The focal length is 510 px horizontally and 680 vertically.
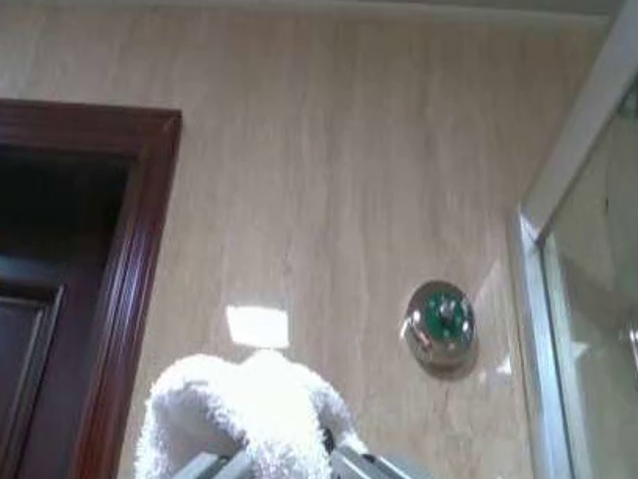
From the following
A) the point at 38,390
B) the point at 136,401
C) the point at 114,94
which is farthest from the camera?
the point at 114,94

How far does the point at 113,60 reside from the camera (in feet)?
2.975

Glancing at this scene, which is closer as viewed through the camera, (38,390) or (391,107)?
(38,390)

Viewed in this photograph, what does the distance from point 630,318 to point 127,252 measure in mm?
653

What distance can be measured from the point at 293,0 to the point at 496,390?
633 mm

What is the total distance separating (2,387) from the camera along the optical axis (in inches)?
29.15

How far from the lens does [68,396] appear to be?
736 millimetres

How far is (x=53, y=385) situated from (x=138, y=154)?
30.4 cm

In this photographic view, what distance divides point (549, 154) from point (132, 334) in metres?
0.603

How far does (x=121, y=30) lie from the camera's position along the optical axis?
36.95 inches

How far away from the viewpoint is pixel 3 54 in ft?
2.952

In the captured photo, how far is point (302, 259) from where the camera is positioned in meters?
0.749

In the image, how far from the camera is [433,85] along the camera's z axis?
91.8 cm

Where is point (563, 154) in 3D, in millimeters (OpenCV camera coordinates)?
(318, -83, 710)

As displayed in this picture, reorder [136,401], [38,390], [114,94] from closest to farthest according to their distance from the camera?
[136,401]
[38,390]
[114,94]

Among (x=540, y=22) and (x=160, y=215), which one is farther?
(x=540, y=22)

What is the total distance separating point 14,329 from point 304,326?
0.484m

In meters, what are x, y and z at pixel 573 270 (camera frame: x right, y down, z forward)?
(0.338, 0.032, 0.723)

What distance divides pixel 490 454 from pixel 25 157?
0.762 m

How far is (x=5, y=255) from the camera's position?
827 mm

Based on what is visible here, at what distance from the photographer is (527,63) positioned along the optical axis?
951 millimetres

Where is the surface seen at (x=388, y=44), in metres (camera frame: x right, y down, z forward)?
(0.122, -0.264, 0.955)

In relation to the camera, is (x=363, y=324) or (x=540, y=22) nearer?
(x=363, y=324)
